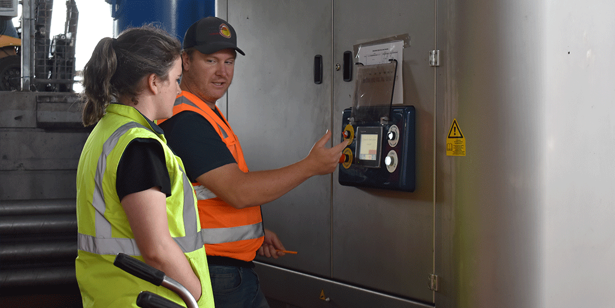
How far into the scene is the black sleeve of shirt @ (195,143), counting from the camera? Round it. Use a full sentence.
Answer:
The depth of the black sleeve of shirt @ (195,143) is 242 cm.
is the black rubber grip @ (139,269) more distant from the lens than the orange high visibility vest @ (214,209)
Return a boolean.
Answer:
false
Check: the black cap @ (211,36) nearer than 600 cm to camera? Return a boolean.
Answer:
true
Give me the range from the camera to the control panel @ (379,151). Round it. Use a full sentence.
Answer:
The distance between the lens and the control panel @ (379,151) is 289 cm.
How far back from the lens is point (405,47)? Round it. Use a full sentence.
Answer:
From the viewpoint of this photo, point (405,47) is 290 cm away.
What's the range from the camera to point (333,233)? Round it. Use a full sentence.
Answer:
Looking through the camera, point (333,233) is about 327 cm away.
